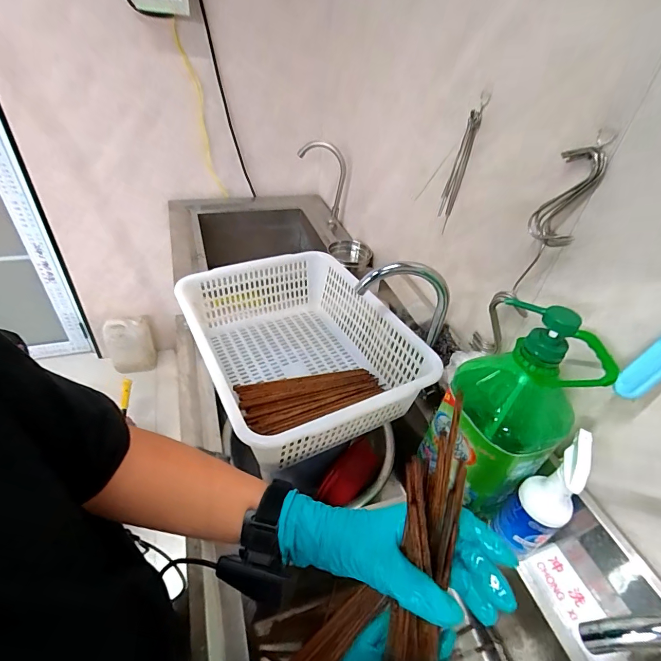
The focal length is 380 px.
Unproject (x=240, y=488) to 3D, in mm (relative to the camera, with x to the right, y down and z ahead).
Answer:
(-81, 142, 345)

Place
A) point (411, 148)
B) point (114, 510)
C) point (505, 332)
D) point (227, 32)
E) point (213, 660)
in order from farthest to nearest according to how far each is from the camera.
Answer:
1. point (227, 32)
2. point (411, 148)
3. point (505, 332)
4. point (213, 660)
5. point (114, 510)

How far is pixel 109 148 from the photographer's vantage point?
4.113ft

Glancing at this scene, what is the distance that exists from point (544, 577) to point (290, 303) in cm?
72.9

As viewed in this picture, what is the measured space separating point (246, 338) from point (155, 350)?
115.6 centimetres

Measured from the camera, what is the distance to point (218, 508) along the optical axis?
335 mm

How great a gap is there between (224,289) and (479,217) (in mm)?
553

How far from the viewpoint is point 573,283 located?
573mm

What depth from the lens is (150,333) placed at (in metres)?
1.79

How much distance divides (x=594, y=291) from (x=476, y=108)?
0.40 m

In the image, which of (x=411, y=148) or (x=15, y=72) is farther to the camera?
(x=15, y=72)

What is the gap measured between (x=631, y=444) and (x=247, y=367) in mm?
665

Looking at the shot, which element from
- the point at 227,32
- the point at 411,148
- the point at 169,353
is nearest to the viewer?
the point at 411,148

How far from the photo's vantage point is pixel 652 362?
17.78 inches

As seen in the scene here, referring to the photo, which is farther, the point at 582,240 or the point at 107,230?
the point at 107,230

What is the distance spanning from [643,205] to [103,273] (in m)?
1.65

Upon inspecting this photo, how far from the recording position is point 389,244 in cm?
121.3

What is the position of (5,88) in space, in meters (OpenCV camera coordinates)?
(-0.942, -0.702, 1.111)

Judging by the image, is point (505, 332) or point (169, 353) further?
point (169, 353)

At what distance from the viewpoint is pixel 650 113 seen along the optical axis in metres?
0.44

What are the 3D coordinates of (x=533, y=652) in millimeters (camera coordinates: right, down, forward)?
(328, 519, 617)

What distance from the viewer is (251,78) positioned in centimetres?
138.5

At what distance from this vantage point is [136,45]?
1.10m
